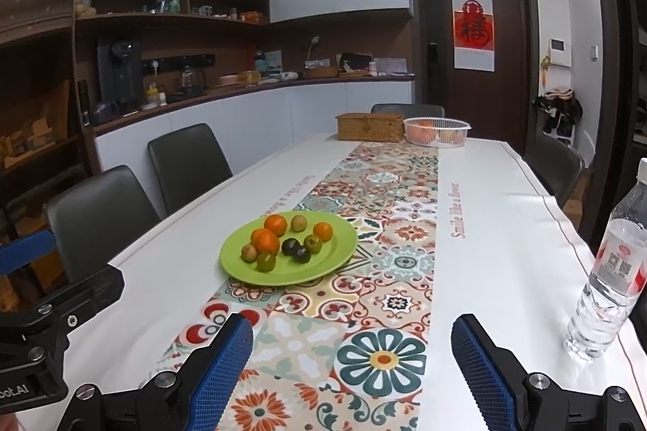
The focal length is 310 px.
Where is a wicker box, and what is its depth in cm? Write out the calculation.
Position in the image: (354, 126)
Endpoints: (337, 126), (403, 128)
Span in pixels = √((403 − 337)² + (128 − 126)²) = 66 px
True span ≈ 26.3 cm
Distance from the camera = focal length × true span ÷ span in pixels = 310 × 26.3 ÷ 66 = 123.5 cm
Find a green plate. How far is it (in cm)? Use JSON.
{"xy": [337, 250], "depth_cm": 46.9}
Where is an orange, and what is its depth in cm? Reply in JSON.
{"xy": [276, 223], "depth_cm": 51.9}
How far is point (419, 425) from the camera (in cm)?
23.1
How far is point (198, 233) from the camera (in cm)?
57.0
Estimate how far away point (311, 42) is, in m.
2.119
